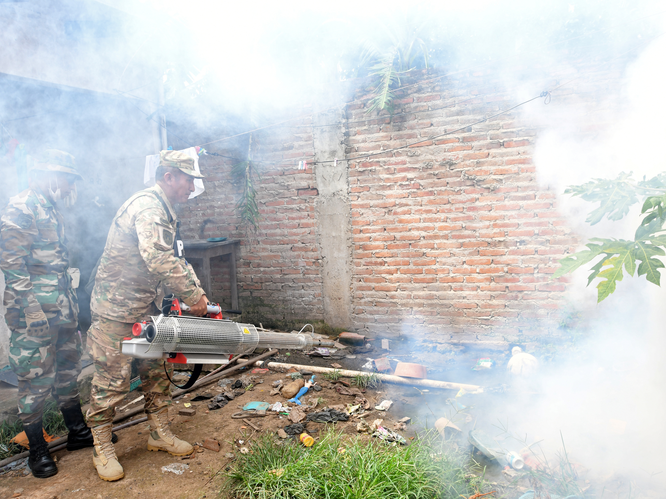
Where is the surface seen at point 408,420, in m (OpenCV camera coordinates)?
(0.70, 1.58, 3.61)

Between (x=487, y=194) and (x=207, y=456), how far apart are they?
4084 mm

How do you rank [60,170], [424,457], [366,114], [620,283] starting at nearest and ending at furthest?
[424,457], [60,170], [620,283], [366,114]

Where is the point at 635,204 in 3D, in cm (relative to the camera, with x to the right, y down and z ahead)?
(331, -49, 422)

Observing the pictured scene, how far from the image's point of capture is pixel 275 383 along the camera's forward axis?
4419 mm

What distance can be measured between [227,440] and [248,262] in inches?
118

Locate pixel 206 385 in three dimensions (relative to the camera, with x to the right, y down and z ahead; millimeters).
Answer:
(-1430, 1539, 4456)

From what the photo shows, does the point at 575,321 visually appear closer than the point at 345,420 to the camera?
No

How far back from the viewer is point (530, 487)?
8.72ft

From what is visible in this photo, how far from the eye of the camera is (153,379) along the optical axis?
3206mm

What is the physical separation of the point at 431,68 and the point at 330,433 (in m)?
4.32

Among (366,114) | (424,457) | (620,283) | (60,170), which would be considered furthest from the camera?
(366,114)

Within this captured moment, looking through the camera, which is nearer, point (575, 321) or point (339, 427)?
point (339, 427)

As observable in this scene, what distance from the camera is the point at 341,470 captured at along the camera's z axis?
257 centimetres

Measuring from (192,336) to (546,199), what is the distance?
163 inches

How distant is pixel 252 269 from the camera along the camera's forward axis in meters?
5.93

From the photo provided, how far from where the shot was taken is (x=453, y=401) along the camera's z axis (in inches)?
152

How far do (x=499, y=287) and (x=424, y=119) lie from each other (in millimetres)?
2320

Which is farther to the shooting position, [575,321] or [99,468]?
[575,321]

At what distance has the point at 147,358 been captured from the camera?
2661 mm

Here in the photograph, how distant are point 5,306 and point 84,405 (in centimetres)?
156

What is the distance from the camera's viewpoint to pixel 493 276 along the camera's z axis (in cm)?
487

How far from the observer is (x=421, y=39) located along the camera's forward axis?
4902mm
